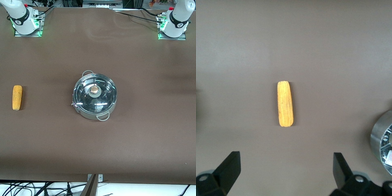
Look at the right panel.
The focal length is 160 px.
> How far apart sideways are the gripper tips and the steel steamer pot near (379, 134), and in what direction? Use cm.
Right by 27.2 centimetres
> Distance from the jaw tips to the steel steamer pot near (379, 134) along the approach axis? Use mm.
326 millimetres
